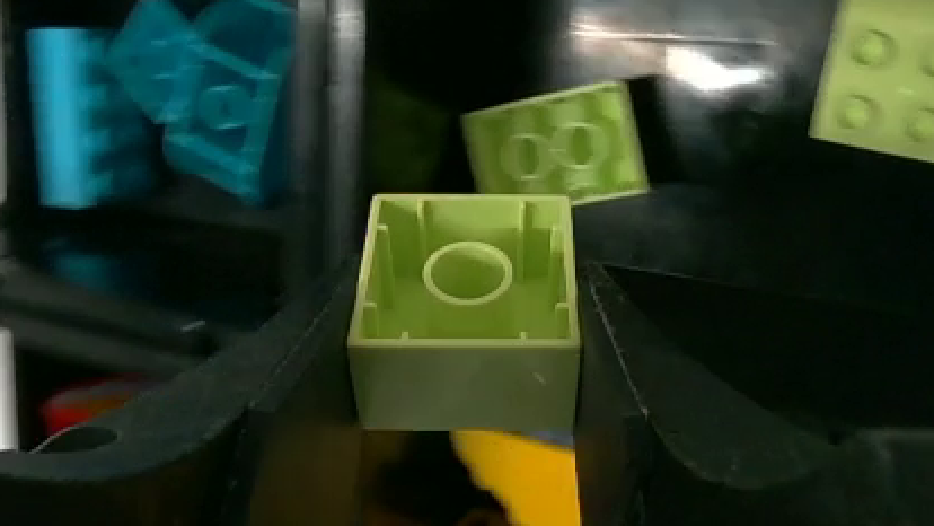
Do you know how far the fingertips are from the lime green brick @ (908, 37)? 13 centimeters
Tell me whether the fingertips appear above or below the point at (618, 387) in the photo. above
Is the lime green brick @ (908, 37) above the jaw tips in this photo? yes
